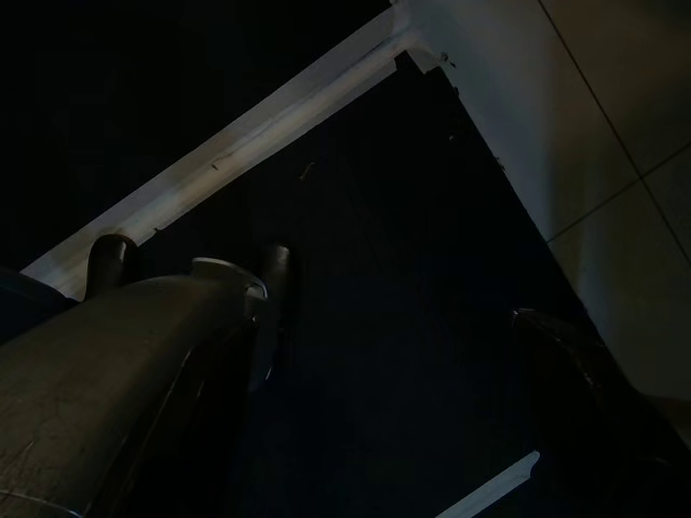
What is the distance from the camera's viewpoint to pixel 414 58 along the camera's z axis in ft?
1.580

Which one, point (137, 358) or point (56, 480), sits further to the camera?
point (137, 358)

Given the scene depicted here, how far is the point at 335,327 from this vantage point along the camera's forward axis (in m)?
0.510

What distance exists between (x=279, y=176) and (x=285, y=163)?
0.65 inches

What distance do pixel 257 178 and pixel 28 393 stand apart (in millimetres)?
418

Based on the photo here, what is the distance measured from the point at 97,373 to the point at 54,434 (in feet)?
0.089

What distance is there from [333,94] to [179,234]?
0.780 feet

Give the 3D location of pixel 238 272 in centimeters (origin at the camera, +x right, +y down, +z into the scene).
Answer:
(-8.0, 1.4, 32.4)

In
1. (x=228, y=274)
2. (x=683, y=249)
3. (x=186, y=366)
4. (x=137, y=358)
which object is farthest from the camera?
(x=683, y=249)

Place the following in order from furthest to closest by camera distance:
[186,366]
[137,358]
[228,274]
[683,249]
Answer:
[683,249] > [228,274] > [137,358] > [186,366]

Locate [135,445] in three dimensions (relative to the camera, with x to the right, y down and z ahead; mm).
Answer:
(-32, 29, 66)

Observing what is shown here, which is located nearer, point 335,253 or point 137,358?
point 137,358

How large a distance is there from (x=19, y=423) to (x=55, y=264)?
19.34 inches

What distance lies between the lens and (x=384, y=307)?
0.507 metres

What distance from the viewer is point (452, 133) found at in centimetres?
48.7

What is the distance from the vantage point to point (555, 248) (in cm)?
47.8

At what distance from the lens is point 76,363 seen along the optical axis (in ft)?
0.384

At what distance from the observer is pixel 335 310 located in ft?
1.670

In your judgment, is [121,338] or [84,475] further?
[121,338]

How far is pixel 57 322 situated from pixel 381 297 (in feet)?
1.286

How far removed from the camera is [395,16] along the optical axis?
47.7 centimetres

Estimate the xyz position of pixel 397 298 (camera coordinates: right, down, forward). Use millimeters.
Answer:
(60, 51, 505)

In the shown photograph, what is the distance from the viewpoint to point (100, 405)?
0.336ft
